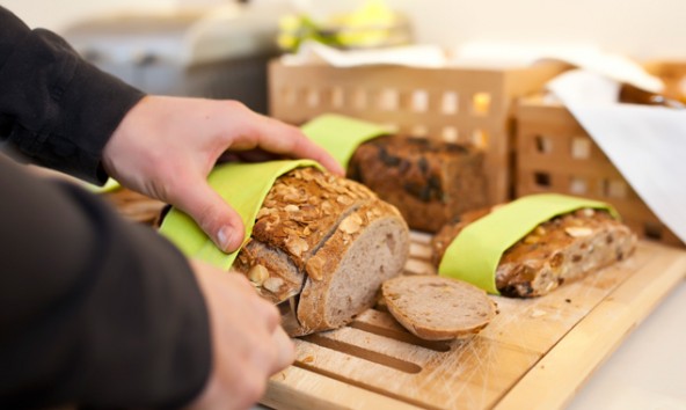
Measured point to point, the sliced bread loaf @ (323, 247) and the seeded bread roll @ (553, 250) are twenty-two centimetres apart.
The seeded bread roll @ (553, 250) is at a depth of one hundred two centimetres.
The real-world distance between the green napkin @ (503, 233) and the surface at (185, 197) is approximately thirty centimetres.
